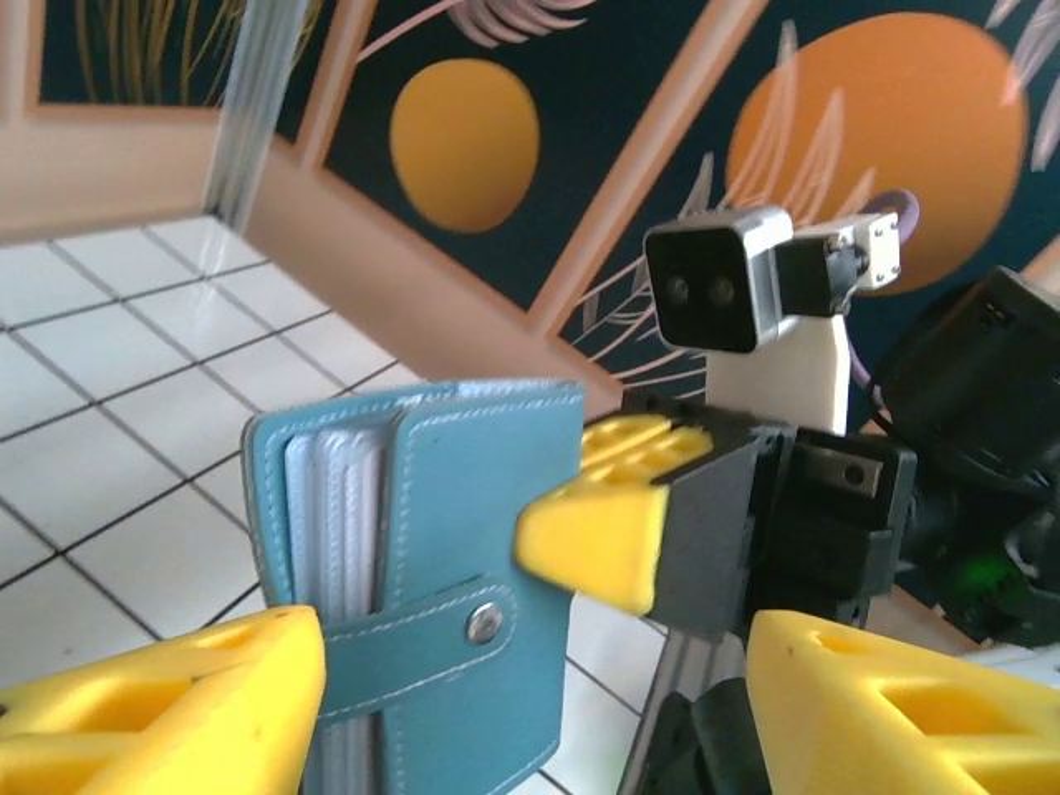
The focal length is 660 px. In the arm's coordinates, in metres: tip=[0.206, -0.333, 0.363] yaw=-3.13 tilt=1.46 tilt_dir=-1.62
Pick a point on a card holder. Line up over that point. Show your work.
Card holder: pixel (451, 661)
Spot straight below the gripper: below the image
Offset right in the image: about 0.006 m
Offset up in the image: about 0.031 m
Image right, in the arm's axes = (cos(yaw), sin(yaw)) = (cos(-3.13), sin(-3.13)) = (-1.000, -0.012)
Image up, in the arm's axes = (-sin(yaw), cos(yaw)) = (0.012, -1.000)
Move = offset right * image right + offset up * image up = 0.006 * (-1.000, -0.012) + 0.031 * (0.012, -1.000) = (-0.006, -0.031) m
Goal = tip + move = (0.206, -0.333) + (-0.006, -0.031) = (0.200, -0.364) m
Distance to move = sqrt((-0.006)^2 + (-0.031)^2) = 0.032 m
Lined up to begin with (within 0.02 m)? 0.032 >= 0.02, so no
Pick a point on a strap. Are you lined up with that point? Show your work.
Strap: pixel (388, 655)
Spot straight below the gripper: below the image
Offset right in the image: about -0.009 m
Offset up in the image: about 0.025 m
Image right, in the arm's axes = (cos(yaw), sin(yaw)) = (cos(-3.13), sin(-3.13)) = (-1.000, -0.012)
Image up, in the arm's axes = (-sin(yaw), cos(yaw)) = (0.012, -1.000)
Move = offset right * image right + offset up * image up = -0.009 * (-1.000, -0.012) + 0.025 * (0.012, -1.000) = (0.009, -0.025) m
Goal = tip + move = (0.206, -0.333) + (0.009, -0.025) = (0.215, -0.358) m
Distance to move = sqrt(0.009^2 + (-0.025)^2) = 0.027 m
Lined up (within 0.02 m)? 0.027 >= 0.02, so no
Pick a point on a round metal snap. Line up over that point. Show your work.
Round metal snap: pixel (487, 620)
Spot straight below the gripper: below the image
Offset right in the image: about 0.011 m
Offset up in the image: about 0.039 m
Image right, in the arm's axes = (cos(yaw), sin(yaw)) = (cos(-3.13), sin(-3.13)) = (-1.000, -0.012)
Image up, in the arm's axes = (-sin(yaw), cos(yaw)) = (0.012, -1.000)
Move = offset right * image right + offset up * image up = 0.011 * (-1.000, -0.012) + 0.039 * (0.012, -1.000) = (-0.011, -0.039) m
Goal = tip + move = (0.206, -0.333) + (-0.011, -0.039) = (0.195, -0.372) m
Distance to move = sqrt((-0.011)^2 + (-0.039)^2) = 0.041 m
Lined up to begin with (within 0.02 m)? 0.041 >= 0.02, so no
